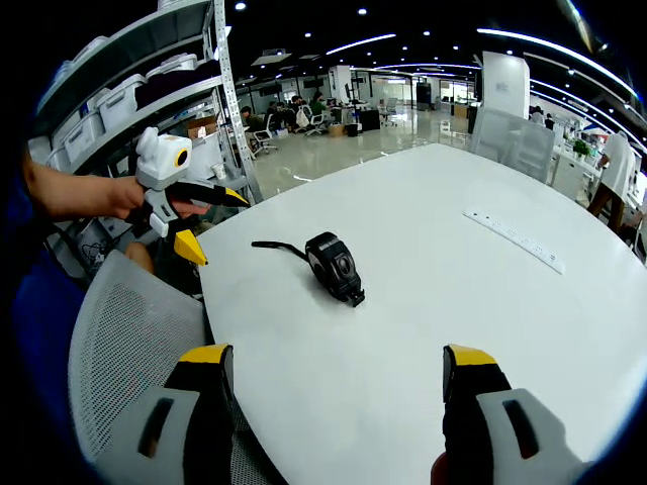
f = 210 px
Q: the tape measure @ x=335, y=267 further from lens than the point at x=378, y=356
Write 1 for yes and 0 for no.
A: 1
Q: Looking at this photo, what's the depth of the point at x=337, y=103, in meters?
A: It's 4.639 meters away.
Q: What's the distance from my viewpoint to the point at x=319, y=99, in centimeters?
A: Approximately 482.5 centimeters.
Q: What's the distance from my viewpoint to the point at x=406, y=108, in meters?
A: It's roughly 5.225 meters from the lens.
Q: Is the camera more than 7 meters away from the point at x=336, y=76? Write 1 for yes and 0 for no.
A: 0
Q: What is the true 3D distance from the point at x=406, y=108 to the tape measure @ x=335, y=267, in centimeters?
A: I get 690.4 centimeters.
